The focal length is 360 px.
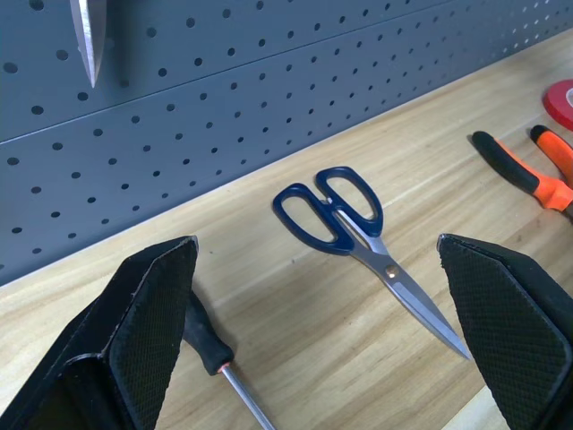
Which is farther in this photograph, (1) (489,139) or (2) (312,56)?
(1) (489,139)

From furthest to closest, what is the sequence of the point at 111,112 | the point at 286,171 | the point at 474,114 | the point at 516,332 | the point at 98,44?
1. the point at 474,114
2. the point at 286,171
3. the point at 111,112
4. the point at 98,44
5. the point at 516,332

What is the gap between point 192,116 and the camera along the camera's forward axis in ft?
0.812

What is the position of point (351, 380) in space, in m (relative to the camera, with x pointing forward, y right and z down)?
(0.219, 0.042, 0.103)

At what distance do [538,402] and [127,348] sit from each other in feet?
0.248

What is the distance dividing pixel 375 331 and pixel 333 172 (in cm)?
13.9

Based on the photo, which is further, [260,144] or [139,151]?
[260,144]

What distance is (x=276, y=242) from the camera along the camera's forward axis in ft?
0.929

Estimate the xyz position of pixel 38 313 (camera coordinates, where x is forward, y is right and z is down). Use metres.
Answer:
(0.240, -0.168, 0.067)

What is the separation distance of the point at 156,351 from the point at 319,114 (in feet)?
0.932

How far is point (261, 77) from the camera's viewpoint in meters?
0.261

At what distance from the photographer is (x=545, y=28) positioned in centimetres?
47.5

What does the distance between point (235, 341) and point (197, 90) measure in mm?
170

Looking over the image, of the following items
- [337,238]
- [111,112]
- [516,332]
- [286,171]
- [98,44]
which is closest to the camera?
[516,332]

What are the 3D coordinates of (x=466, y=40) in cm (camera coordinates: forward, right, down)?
(38.1, 20.1, -19.2)

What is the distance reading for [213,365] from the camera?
0.207 meters

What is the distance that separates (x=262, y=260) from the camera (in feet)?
0.898

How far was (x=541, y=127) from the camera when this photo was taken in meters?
0.348

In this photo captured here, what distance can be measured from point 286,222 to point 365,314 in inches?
3.59

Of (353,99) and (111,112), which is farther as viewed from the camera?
(353,99)

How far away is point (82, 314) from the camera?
0.066m

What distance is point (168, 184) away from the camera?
0.910 feet

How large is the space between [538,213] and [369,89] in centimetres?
18.8
